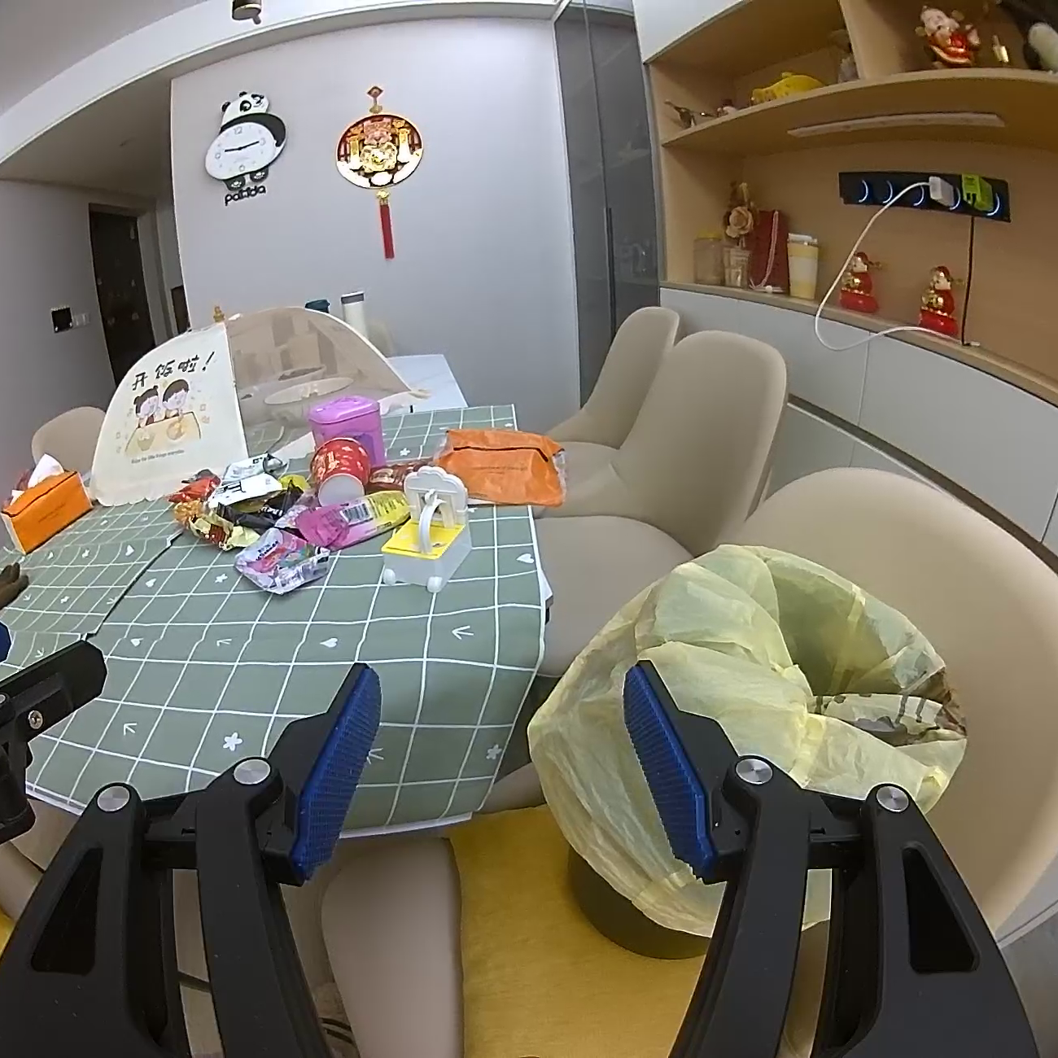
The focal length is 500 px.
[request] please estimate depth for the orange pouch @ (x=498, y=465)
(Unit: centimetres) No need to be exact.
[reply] about 54cm
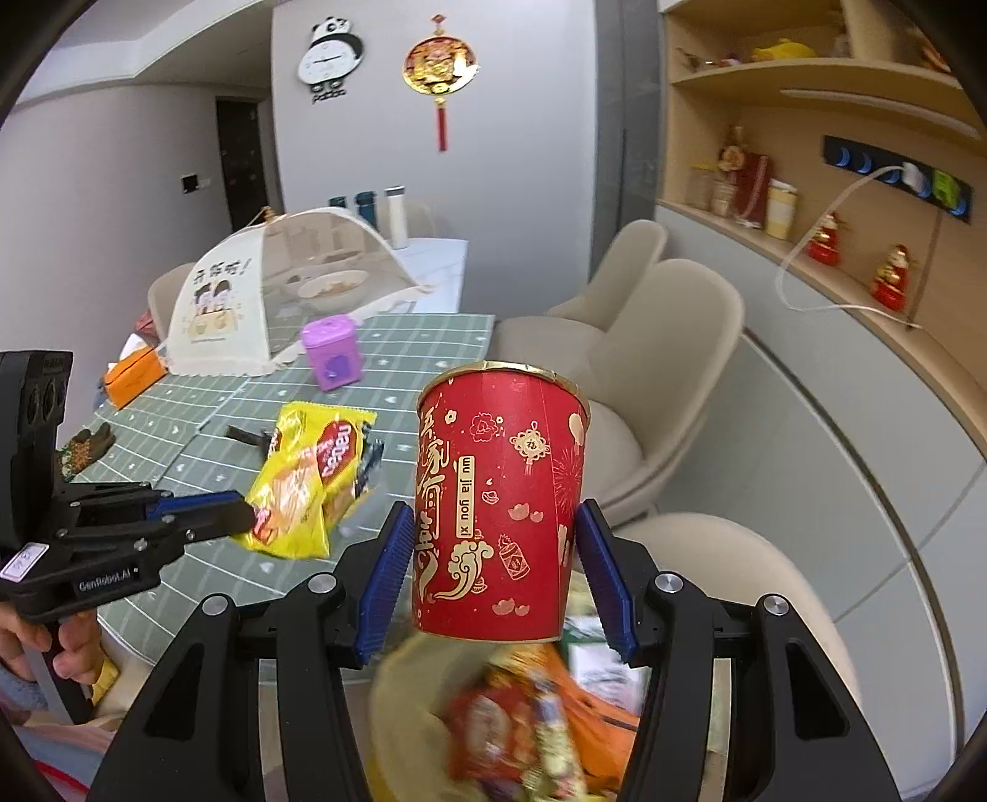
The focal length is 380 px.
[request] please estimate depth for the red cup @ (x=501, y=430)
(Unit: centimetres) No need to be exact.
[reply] about 11cm
